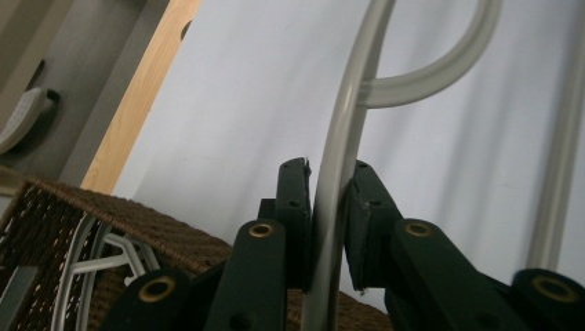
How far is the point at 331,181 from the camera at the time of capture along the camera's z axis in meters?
0.088

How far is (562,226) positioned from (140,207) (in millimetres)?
395

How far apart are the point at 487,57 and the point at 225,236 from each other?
0.313 m

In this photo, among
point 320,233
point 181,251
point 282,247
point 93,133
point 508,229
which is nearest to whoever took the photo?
point 282,247

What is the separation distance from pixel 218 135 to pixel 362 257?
308 mm

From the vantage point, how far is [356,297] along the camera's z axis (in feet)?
0.852

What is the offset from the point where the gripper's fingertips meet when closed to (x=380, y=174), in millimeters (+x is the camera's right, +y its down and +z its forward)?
(72, 2, 169)

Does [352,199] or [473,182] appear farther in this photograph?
[473,182]

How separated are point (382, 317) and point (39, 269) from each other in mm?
338

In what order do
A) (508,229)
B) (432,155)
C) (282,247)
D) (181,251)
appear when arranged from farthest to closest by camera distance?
(432,155), (508,229), (181,251), (282,247)

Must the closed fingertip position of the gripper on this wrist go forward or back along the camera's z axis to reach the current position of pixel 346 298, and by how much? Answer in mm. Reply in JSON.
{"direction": "forward", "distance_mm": 140}

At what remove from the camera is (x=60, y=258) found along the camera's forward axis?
31.9cm

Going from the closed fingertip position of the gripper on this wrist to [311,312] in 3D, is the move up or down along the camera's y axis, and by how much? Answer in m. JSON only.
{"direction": "down", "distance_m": 0.034}

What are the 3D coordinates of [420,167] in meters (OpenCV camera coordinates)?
(0.115, 0.002, 0.271)

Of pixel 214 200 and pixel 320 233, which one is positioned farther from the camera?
pixel 214 200

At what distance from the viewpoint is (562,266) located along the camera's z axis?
218mm

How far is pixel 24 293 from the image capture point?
29.7 cm

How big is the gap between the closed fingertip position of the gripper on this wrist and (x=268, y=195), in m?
0.207

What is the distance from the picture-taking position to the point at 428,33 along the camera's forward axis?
0.305m

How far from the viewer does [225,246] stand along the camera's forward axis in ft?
0.955

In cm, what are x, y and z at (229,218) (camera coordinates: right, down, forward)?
(-6.9, 5.8, 32.5)

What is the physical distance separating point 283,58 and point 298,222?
31.6 centimetres

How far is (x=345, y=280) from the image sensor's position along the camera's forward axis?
26.7cm

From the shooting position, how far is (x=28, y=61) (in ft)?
3.573

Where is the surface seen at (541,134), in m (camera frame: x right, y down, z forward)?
(0.205, -0.025, 0.245)

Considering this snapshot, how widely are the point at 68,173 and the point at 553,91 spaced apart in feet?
5.550
